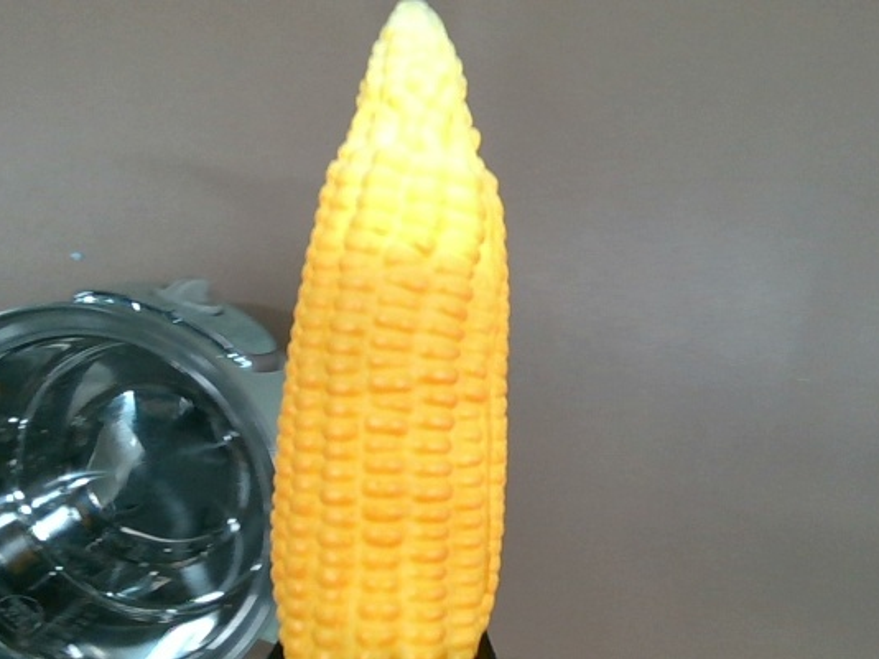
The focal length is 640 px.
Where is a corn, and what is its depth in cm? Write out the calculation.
Pixel: (389, 485)
Edge pixels: (286, 390), (504, 401)
Size in the image = √((504 - 286)² + (401 - 390)²) = 218 px
Physical size ≈ 4.2 cm
Depth = focal length × physical size / size in the image = 640 × 4.2 / 218 = 12.3 cm
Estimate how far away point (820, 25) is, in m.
0.414
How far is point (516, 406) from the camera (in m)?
0.453
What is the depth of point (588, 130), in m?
0.427
